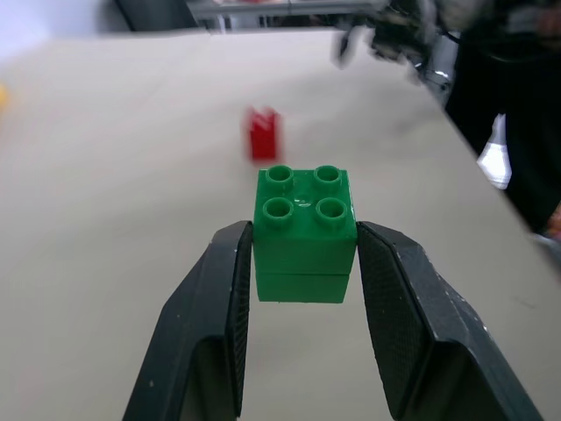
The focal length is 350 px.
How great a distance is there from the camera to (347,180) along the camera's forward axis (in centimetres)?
11.4

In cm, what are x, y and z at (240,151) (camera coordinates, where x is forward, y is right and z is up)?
(36.7, -4.2, 6.4)

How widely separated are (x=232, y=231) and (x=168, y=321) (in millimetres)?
31

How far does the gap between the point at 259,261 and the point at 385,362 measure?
48 millimetres

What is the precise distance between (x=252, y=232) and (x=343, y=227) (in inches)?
1.03

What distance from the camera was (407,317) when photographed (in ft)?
0.210

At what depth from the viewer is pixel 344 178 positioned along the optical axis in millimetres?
115

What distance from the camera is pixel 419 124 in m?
0.393

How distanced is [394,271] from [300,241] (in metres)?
0.034

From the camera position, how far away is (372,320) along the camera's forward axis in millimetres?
86

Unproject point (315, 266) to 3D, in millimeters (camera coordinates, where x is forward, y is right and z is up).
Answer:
(108, 11, -17)

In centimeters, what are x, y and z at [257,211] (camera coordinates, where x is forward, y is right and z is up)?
(10.5, -0.7, 0.0)

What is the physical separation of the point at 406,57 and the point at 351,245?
37.3 centimetres

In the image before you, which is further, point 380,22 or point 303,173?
point 380,22

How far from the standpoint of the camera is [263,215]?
99mm

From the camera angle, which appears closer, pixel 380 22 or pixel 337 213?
pixel 337 213

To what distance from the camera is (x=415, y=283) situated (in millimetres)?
65

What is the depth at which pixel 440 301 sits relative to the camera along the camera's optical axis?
62mm

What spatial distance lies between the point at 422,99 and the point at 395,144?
0.131 metres

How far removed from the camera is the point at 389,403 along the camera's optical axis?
72mm
